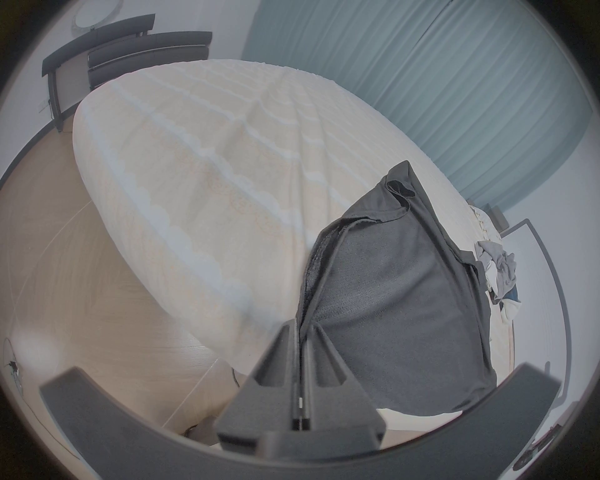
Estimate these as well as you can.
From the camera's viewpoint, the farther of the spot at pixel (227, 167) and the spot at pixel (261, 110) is the spot at pixel (261, 110).
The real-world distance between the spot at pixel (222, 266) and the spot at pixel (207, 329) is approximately 4.5 centimeters.
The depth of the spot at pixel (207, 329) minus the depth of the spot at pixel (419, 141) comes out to -100.7 centimeters.
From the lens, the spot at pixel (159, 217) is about 9.7 centimeters away.
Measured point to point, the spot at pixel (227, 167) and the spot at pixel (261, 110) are 15.3 centimeters apart.
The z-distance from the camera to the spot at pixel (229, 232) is 11.4 centimeters.
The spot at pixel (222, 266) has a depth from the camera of 10.3 centimeters.
